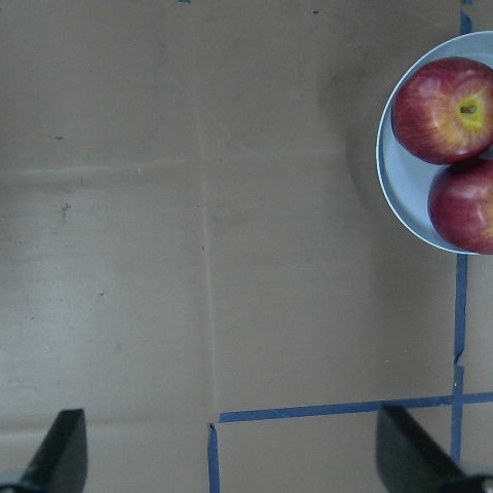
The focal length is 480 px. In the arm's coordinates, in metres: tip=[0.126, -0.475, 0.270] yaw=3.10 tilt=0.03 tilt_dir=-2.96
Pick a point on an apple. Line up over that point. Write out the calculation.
Apple: at (450, 110)
Going straight down, the gripper lands at: (201, 282)
Error right in the image ≈ 0.180 m
Error up in the image ≈ 0.134 m
Image right, in the arm's axes = (cos(yaw), sin(yaw)) = (cos(3.10), sin(3.10)) = (-0.999, 0.042)
Image up, in the arm's axes = (-sin(yaw), cos(yaw)) = (-0.042, -0.999)
Move = error right × image right + error up × image up = 0.180 × (-0.999, 0.042) + 0.134 × (-0.042, -0.999) = (-0.185, -0.126) m
Target = tip + move = (0.126, -0.475) + (-0.185, -0.126) = (-0.059, -0.601) m
Length of the move = √((-0.185)² + (-0.126)²) = 0.224 m
Lined up already (within 0.02 m)? 0.224 ≥ 0.02, so no
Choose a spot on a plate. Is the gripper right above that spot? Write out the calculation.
Plate: at (407, 177)
Going straight down, the gripper lands at: (201, 282)
Error right in the image ≈ 0.178 m
Error up in the image ≈ 0.089 m
Image right, in the arm's axes = (cos(yaw), sin(yaw)) = (cos(3.10), sin(3.10)) = (-0.999, 0.042)
Image up, in the arm's axes = (-sin(yaw), cos(yaw)) = (-0.042, -0.999)
Move = error right × image right + error up × image up = 0.178 × (-0.999, 0.042) + 0.089 × (-0.042, -0.999) = (-0.182, -0.081) m
Target = tip + move = (0.126, -0.475) + (-0.182, -0.081) = (-0.056, -0.556) m
Length of the move = √((-0.182)² + (-0.081)²) = 0.199 m
Lined up (within 0.02 m)? 0.199 ≥ 0.02, so no
